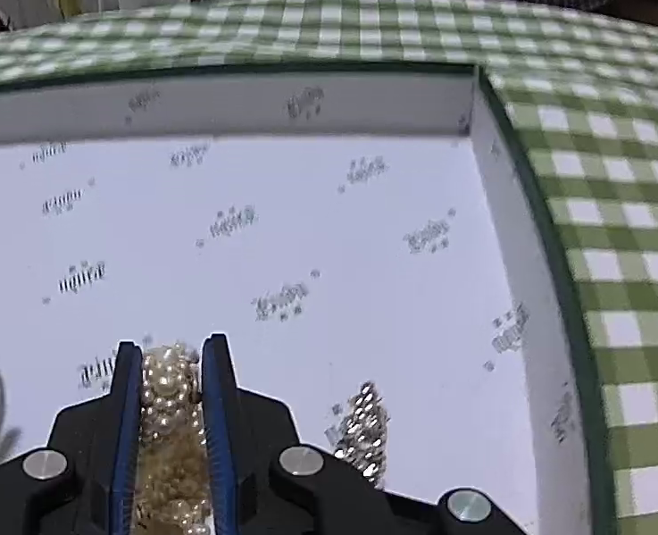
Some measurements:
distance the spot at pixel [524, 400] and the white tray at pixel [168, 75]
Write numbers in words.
nineteen centimetres
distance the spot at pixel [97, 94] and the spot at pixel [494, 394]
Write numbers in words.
twenty-one centimetres
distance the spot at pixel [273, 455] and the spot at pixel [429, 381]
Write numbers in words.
eight centimetres
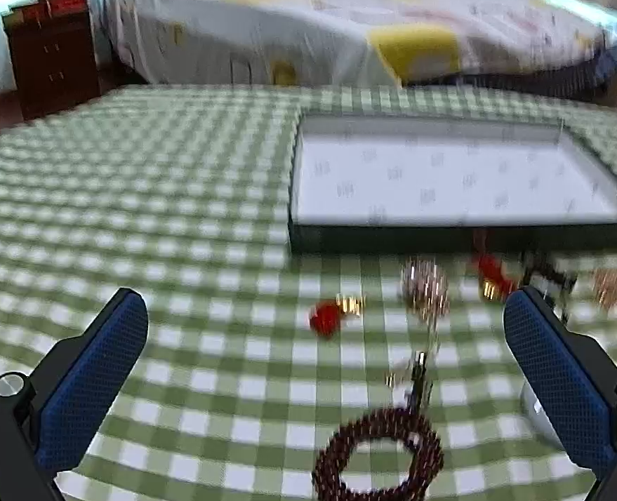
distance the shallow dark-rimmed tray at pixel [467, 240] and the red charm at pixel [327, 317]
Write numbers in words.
thirteen centimetres
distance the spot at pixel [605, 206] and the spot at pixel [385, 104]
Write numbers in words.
thirty-five centimetres
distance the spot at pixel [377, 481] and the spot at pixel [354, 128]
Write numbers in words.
thirty-eight centimetres
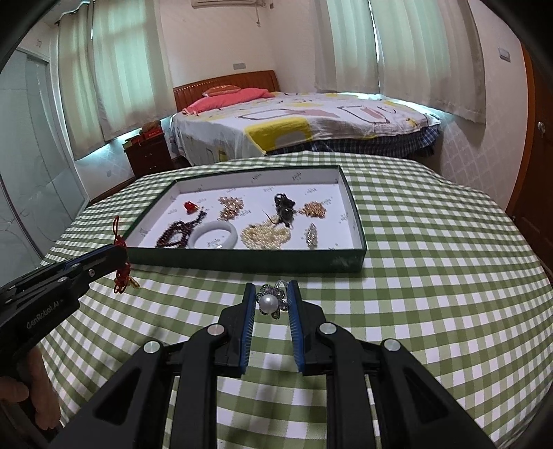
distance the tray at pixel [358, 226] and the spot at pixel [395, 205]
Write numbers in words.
thirteen centimetres
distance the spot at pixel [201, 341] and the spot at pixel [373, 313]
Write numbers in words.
sixteen centimetres
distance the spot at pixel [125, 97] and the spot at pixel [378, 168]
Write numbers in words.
two hundred fifty-five centimetres
